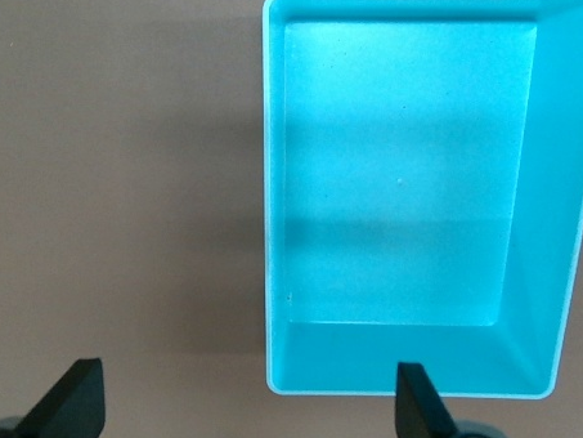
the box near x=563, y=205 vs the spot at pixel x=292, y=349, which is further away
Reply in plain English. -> Between the box near x=563, y=205 and the spot at pixel x=292, y=349, the one lying at greater depth is the spot at pixel x=292, y=349.
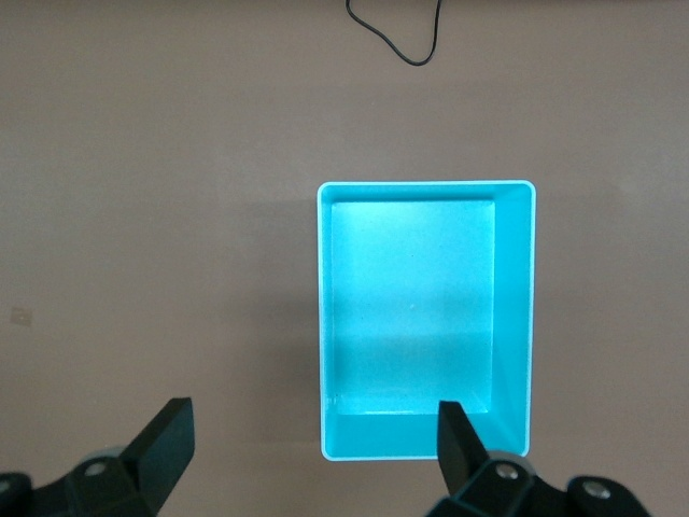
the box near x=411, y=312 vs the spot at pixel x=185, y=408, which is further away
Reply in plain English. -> Between the box near x=411, y=312 and the spot at pixel x=185, y=408, the one lying at greater depth is the box near x=411, y=312.
